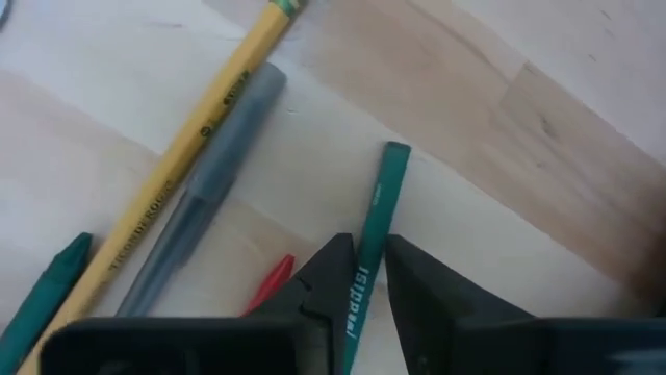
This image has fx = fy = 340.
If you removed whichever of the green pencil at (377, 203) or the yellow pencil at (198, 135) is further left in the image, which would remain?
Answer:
The green pencil
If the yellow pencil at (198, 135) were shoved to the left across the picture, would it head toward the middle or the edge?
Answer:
The edge
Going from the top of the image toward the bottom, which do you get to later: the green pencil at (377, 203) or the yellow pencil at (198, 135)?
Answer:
The green pencil
